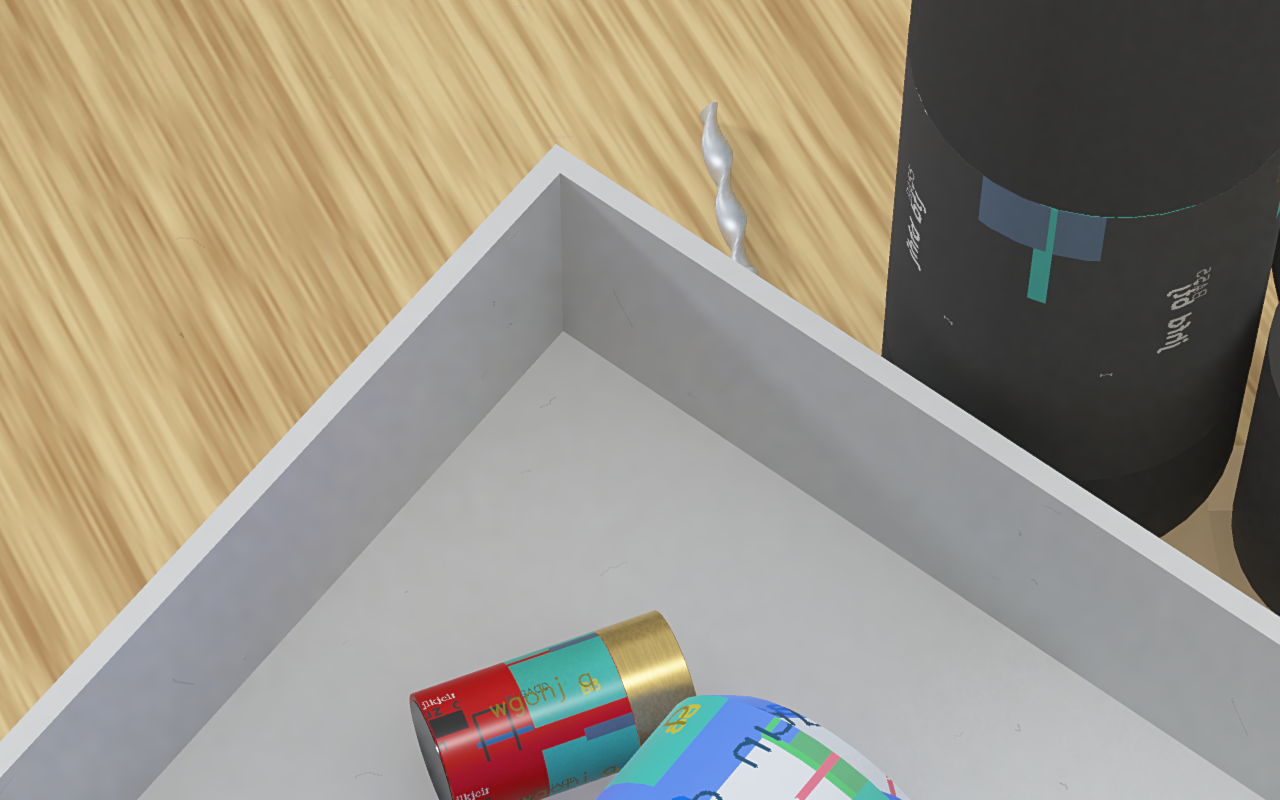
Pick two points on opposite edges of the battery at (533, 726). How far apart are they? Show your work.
Physical span: about 6.5 cm
Edges: (425, 763), (689, 673)
Span in pixels = sqrt((689 - 425)^2 + (763 - 673)^2) = 279 px
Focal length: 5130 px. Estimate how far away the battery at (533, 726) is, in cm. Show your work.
Distance from the camera = focal length * physical span / span in pixels = 5130 * 6.5 / 279 = 119.5 cm
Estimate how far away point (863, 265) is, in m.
1.274
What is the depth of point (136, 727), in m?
1.171
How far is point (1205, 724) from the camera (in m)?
1.189
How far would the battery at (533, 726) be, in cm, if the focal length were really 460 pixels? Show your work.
Distance from the camera = focal length * physical span / span in pixels = 460 * 6.5 / 279 = 10.7 cm
